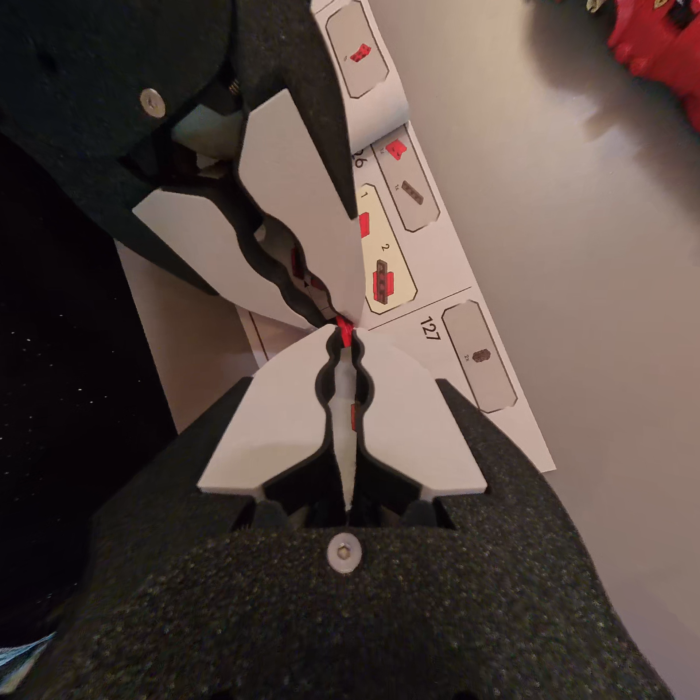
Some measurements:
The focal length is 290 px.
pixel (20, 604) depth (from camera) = 19.2 cm
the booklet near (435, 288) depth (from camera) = 14.5 cm
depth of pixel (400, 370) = 10.0 cm
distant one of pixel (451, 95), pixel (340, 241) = pixel (451, 95)
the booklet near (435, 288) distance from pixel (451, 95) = 8.7 cm
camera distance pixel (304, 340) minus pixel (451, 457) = 4.3 cm
